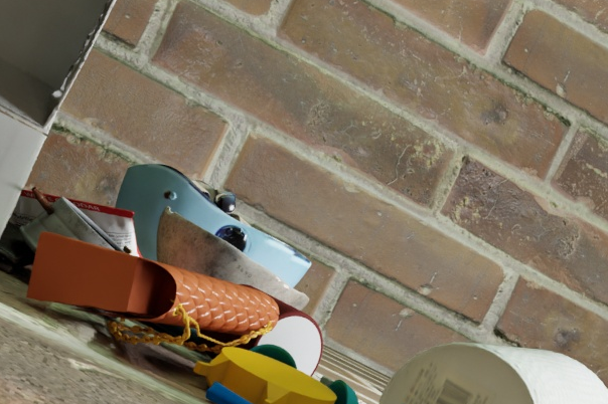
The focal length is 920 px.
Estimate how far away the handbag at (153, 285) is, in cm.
64.9
